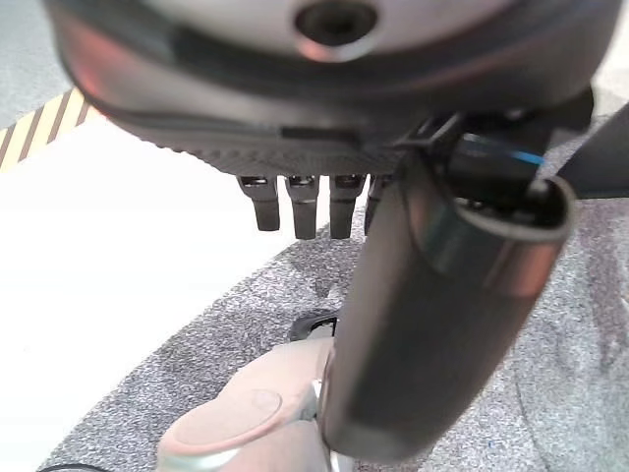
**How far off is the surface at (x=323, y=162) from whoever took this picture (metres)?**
0.073 metres

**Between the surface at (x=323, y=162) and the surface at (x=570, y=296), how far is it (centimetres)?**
59.3 centimetres

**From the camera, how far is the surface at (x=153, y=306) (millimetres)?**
477 millimetres

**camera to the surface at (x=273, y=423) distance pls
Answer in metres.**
0.155 metres

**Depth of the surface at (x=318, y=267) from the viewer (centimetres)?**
49.0 centimetres

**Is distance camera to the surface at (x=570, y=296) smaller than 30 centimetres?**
No

